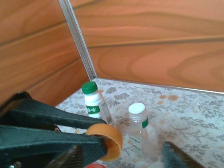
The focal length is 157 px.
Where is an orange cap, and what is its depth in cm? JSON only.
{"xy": [106, 140], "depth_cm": 11.3}
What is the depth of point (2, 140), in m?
0.100
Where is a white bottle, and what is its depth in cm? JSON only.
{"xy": [93, 105], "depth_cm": 41.4}
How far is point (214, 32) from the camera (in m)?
0.500
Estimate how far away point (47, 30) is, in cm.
75.5
